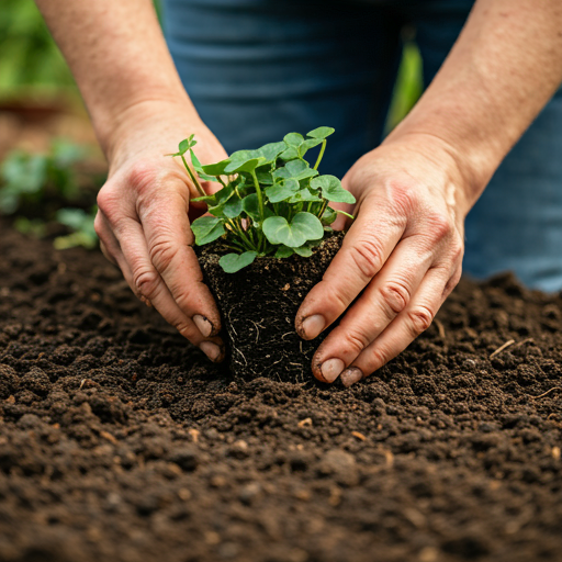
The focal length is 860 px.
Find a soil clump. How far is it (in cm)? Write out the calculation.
Position in the image: (268, 311)
Opposite edges: (261, 375), (272, 258)
Size in pixels = sqrt((272 - 261)^2 + (375 - 258)^2) = 118 px
True size ≈ 7.6 cm
Depth = focal length * true size / size in pixels = 860 * 7.6 / 118 = 55.4 cm
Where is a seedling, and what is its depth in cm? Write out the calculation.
Position in the image: (267, 200)
Opposite edges: (192, 224), (348, 191)
Size in pixels = sqrt((348 - 192)^2 + (224 - 191)^2) = 159 px
True size ≈ 9.9 cm
Depth = focal length * true size / size in pixels = 860 * 9.9 / 159 = 53.5 cm
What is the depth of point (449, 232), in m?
0.562
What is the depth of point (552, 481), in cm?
45.5
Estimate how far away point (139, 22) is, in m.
0.656
